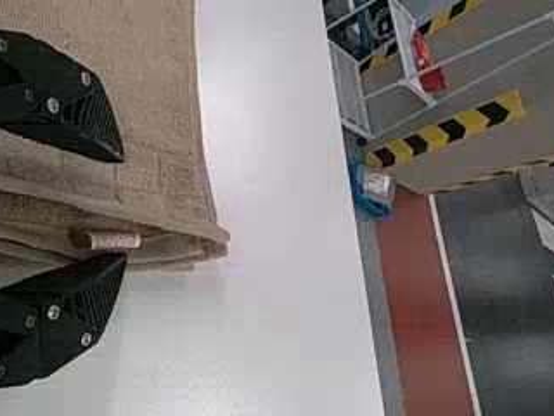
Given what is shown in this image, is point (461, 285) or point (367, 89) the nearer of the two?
point (367, 89)

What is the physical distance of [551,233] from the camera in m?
6.292

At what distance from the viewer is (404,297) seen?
7.359ft

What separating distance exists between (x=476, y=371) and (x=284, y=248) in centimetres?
296.1

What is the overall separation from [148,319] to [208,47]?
234 mm

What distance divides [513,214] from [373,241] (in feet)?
11.851

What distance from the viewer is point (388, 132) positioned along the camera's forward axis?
215.5 cm

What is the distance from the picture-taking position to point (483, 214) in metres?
3.938

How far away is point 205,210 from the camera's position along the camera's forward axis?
253 millimetres

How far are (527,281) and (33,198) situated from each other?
5.180m

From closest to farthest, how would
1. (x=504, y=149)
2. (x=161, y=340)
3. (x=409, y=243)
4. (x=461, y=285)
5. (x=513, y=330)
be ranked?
(x=161, y=340), (x=504, y=149), (x=409, y=243), (x=461, y=285), (x=513, y=330)

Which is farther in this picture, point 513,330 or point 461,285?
point 513,330

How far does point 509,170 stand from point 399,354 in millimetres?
1349

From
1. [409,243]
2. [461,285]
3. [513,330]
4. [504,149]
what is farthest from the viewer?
[513,330]

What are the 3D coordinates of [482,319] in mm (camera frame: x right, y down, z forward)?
(1613, 881, 3041)

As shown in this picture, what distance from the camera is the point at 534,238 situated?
207.59 inches

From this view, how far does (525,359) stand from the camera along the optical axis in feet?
11.557

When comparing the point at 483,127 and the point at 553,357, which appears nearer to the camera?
the point at 483,127

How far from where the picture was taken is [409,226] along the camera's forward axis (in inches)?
100.91

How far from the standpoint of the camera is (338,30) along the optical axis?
2.454 metres

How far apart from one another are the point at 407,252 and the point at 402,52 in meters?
1.230

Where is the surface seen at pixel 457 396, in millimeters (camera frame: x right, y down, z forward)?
(1116, 1163, 2377)

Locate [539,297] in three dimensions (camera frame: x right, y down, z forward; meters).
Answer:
(3.056, 1.041, 4.532)
